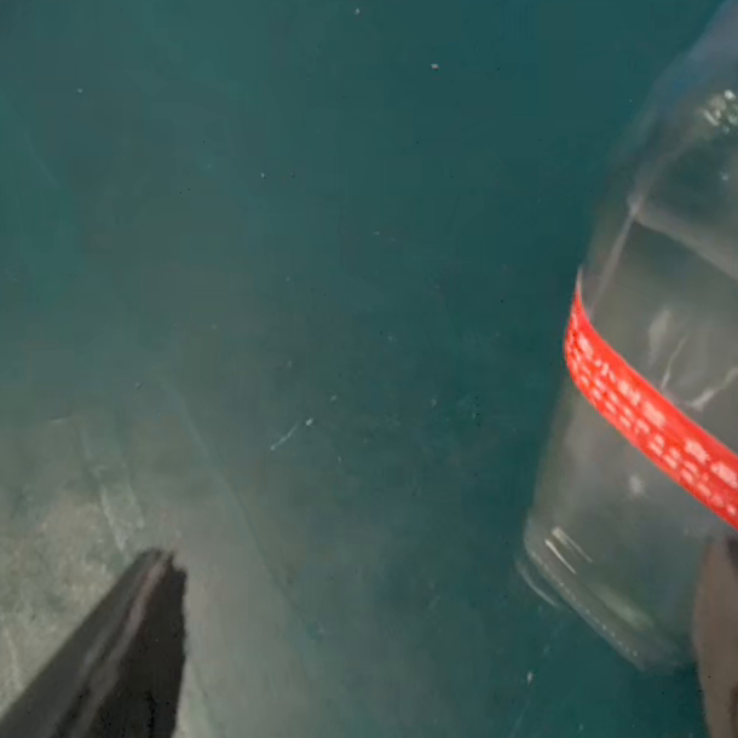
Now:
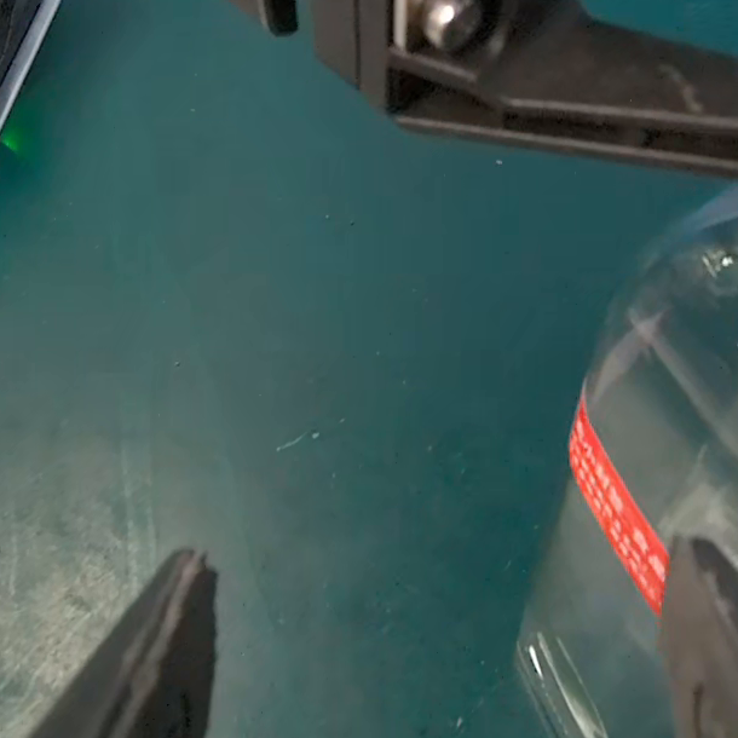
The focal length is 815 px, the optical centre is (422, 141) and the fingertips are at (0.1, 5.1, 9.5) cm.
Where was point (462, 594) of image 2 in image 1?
[503, 544]
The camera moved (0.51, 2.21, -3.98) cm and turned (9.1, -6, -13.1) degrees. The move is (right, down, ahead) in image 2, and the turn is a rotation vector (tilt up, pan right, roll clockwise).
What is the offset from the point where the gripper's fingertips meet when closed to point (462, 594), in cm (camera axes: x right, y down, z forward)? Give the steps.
Same point in image 1: (503, 544)
Lens distortion: small
Corrected for the turn = (503, 544) rotated by (-9.1, 6, 13.1) degrees = (482, 745)
Parallax in y = 745 − 594 = 151 px
Pixels from centre = 745 − 141 = 604 px
Depth = (focal length × move down − pixels from centre × move ahead) ÷ parallax = (815 × 2.21 − 604 × (-3.98)) ÷ 151 = (1801.15 − (-2403.92)) ÷ 151 = 4205.07 ÷ 151 = 27.8 cm
Right of the camera ≈ 1.4 cm
Down from the camera ≈ 14.4 cm
Offset = (right, down, depth) − fingertips = (1.4, 14.4, 27.8) − (0.1, 5.1, 9.5) = (1.3, 9.3, 18.3) cm
Is that point where the fingertips would close? no
